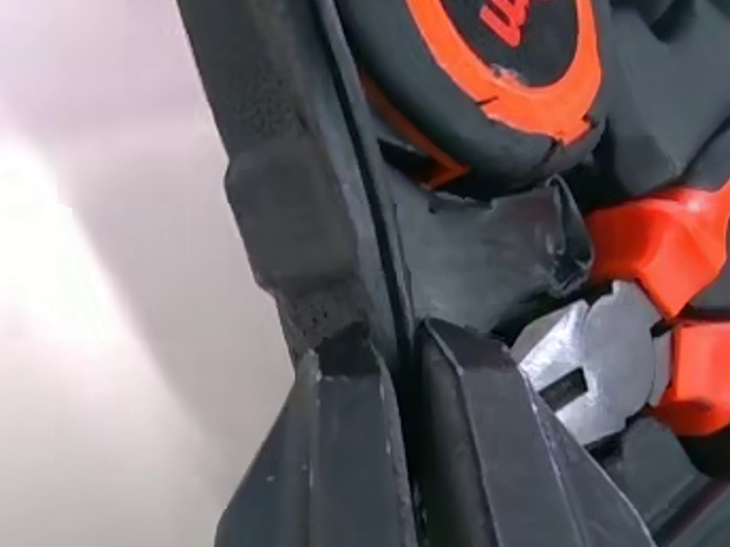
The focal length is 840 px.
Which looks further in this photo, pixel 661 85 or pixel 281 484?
pixel 661 85

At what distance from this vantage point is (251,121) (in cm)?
10.1

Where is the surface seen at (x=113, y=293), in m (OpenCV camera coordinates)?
(-0.052, 0.004, 0.171)

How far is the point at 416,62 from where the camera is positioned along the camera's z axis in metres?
0.105

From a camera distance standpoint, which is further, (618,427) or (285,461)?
(618,427)

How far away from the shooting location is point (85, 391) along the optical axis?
0.156 meters

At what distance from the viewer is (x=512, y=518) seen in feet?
0.210

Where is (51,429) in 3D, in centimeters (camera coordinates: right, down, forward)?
(-5.7, 2.8, 14.9)

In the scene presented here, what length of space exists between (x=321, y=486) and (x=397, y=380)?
2.7 cm

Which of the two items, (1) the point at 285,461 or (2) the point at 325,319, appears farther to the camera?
(2) the point at 325,319

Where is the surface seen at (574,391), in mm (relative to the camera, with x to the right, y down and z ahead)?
(31, 18, 126)

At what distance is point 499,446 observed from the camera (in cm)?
7.0

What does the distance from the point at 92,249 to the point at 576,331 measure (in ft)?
0.337

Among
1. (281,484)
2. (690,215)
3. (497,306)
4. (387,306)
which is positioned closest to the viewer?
(281,484)

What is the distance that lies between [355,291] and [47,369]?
8.6cm

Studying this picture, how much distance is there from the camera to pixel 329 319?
9.9 cm

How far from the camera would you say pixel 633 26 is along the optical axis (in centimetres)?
15.6

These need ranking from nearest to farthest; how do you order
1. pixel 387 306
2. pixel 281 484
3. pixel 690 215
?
1. pixel 281 484
2. pixel 387 306
3. pixel 690 215

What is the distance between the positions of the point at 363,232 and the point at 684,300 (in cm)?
7.4

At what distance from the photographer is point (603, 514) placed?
67mm

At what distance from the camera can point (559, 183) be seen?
135mm

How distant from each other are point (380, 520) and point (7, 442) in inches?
4.10

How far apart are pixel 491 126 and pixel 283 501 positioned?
6.4cm
